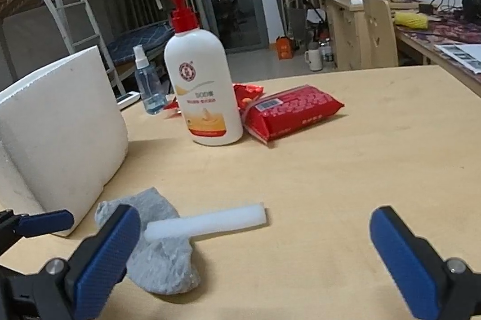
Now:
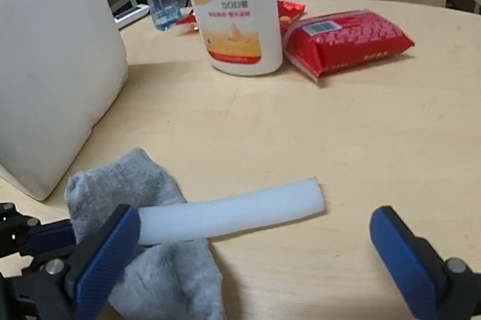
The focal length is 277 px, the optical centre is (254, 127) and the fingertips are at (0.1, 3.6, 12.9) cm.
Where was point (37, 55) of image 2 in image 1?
[65, 126]
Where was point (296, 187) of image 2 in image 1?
[248, 208]
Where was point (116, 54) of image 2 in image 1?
[119, 130]
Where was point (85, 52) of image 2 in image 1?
[98, 127]
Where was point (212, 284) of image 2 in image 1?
[185, 253]
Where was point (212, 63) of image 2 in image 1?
[192, 138]
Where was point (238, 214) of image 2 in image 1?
[210, 223]
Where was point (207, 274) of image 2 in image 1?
[183, 247]
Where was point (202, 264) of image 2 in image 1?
[180, 243]
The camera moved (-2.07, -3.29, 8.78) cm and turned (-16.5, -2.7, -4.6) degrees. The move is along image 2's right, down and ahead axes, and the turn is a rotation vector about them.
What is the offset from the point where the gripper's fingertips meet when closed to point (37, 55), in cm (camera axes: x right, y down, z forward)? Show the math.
In image 1: (65, 126)
Lens distortion: too large to triangulate
Estimated depth ~ 15.9 cm
Right of the camera ~ -16.8 cm
Down from the camera ~ -5.6 cm
From the fingertips = (right, down, depth) - fingertips = (-16.8, -5.6, 15.9) - (0.1, 3.6, 12.9) = (-16.9, -9.2, 3.0) cm
If I closed now, would that point be between the fingertips? no
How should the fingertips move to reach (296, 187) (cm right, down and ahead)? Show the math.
In image 1: (248, 208)
Lens distortion: small
Without the rotation = (248, 208) rotated by (16.5, 2.7, 4.6) degrees = (258, 126)
Shift in y = 126 - 187 = -61 px
Pixels from centre = 126 - 127 = -1 px
Depth = (focal length * move down - pixels from centre * move ahead) / shift = (277 * (-3.29) - (-1) * 8.78) / (-61) = (-911.33 - (-8.78)) / (-61) = -902.55 / (-61) = 14.8 cm
Right of the camera = (x - centre x) * depth / focal length = (296 - 254) * 14.8 / 277 = 2.2 cm
Down from the camera = (y - centre y) * depth / focal length = (187 - 127) * 14.8 / 277 = 3.2 cm
From the fingertips = (right, down, depth) - fingertips = (2.2, 3.2, 14.8) - (0.1, 3.6, 12.9) = (2.1, -0.4, 1.9) cm
If I closed now, would that point be between the fingertips? no
